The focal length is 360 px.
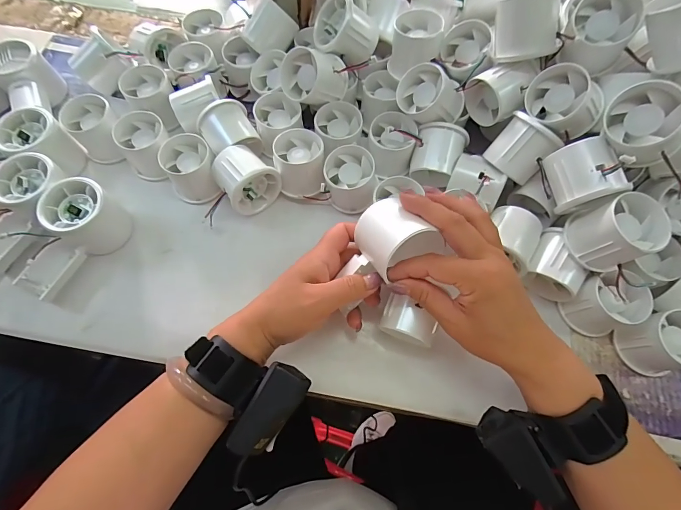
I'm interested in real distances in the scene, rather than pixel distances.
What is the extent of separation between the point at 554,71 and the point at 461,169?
0.368 feet

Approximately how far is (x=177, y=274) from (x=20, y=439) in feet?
1.39

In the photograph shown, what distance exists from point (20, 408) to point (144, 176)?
0.41 m

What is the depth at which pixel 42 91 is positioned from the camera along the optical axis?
0.41m

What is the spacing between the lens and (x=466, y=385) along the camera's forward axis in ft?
1.09

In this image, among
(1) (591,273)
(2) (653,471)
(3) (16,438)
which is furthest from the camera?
(3) (16,438)

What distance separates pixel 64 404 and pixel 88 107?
0.50 meters

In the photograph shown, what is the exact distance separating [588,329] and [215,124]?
1.429 ft

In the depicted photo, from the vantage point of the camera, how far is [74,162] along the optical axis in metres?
0.40

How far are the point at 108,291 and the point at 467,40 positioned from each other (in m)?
0.45

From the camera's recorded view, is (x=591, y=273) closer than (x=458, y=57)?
Yes

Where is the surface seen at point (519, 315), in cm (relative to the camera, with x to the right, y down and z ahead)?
(12.5, 4.2, 24.9)

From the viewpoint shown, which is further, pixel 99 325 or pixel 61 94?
pixel 61 94

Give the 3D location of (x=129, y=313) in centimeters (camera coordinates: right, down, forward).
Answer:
(-20.6, 5.8, 35.1)

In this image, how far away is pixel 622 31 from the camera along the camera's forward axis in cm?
30.2

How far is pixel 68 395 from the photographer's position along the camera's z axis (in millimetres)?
605

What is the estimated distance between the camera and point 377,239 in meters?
0.29

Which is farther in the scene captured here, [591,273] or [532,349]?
[591,273]

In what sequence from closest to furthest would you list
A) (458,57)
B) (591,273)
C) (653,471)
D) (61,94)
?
1. (653,471)
2. (591,273)
3. (458,57)
4. (61,94)

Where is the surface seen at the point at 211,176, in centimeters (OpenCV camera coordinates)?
(-13.6, -8.3, 37.8)

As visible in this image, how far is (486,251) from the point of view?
263 mm

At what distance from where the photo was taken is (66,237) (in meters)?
0.33

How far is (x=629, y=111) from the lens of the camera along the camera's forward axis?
289 mm
